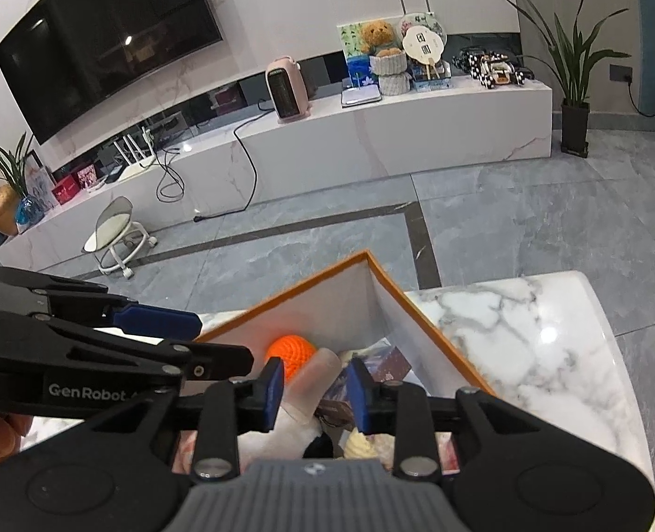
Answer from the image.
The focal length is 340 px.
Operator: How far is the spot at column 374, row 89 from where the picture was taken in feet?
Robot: 4.1 feet
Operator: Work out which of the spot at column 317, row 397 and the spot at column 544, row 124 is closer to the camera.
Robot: the spot at column 317, row 397
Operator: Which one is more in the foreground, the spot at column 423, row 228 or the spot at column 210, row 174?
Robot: the spot at column 423, row 228
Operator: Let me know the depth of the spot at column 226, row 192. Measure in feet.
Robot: 4.6 feet
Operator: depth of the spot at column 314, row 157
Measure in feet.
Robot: 4.2 feet
